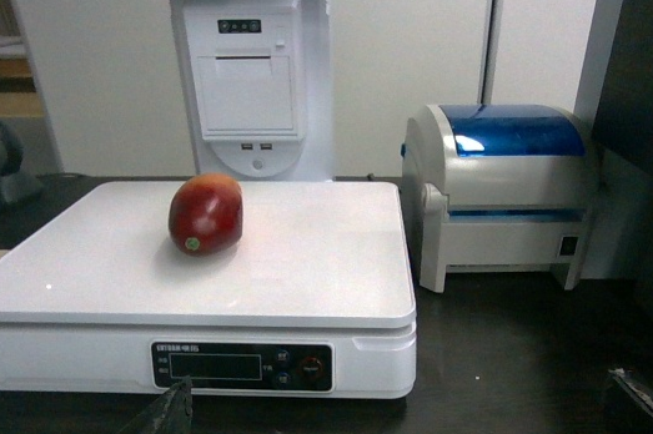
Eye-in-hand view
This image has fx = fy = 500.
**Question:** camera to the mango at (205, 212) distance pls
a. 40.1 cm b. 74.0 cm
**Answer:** a.

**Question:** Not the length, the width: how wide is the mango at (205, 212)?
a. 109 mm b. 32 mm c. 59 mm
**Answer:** c.

